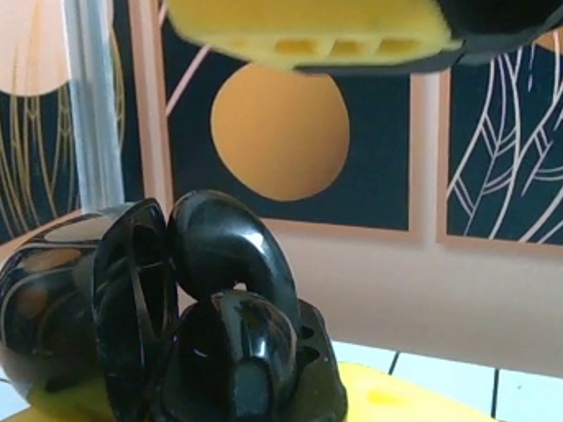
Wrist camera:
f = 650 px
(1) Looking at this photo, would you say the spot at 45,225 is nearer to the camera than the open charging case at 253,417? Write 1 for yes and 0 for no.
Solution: 0
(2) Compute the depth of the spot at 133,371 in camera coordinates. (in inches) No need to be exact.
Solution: Roughly 3 in.
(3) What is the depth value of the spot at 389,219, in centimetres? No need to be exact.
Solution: The camera is 76 cm from the spot at 389,219.
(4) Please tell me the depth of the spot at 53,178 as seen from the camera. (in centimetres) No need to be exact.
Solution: 81 cm or so.
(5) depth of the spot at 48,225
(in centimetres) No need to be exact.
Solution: I'd say 80 cm.
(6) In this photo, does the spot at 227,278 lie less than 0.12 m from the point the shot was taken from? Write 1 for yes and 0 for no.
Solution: 1
